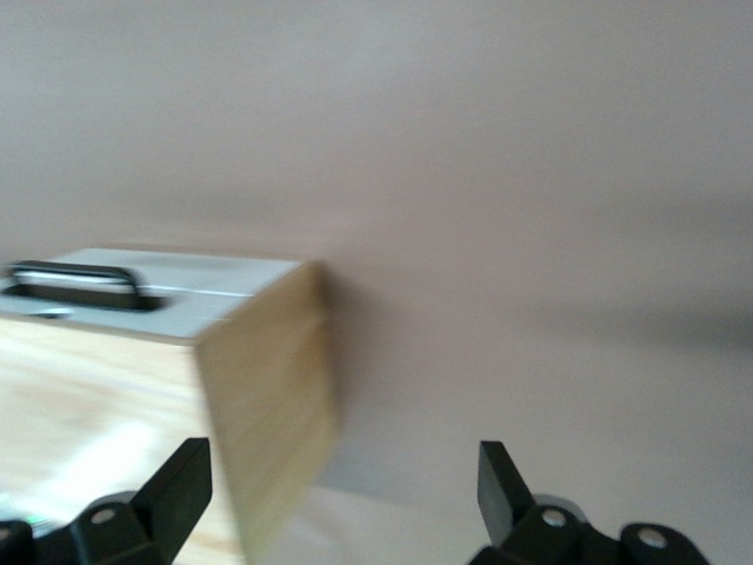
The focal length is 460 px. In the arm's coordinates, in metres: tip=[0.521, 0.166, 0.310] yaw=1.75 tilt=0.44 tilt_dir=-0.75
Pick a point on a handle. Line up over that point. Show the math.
Handle: at (77, 283)
Where the gripper would land: (478, 234)
Gap right in the image ~ -0.343 m
Gap up in the image ~ -0.033 m
Image right, in the arm's axes = (cos(yaw), sin(yaw)) = (cos(1.75), sin(1.75)) = (-0.178, 0.984)
Image up, in the arm's axes = (-sin(yaw), cos(yaw)) = (-0.984, -0.178)
Move = gap right * image right + gap up * image up = -0.343 * (-0.178, 0.984) + (-0.033) * (-0.984, -0.178) = (0.094, -0.332) m
Goal = tip + move = (0.521, 0.166) + (0.094, -0.332) = (0.615, -0.166) m
Distance to move = sqrt(0.094**2 + (-0.332)**2) = 0.345 m
Lined up to begin with (within 0.02 m)? 0.345 >= 0.02, so no
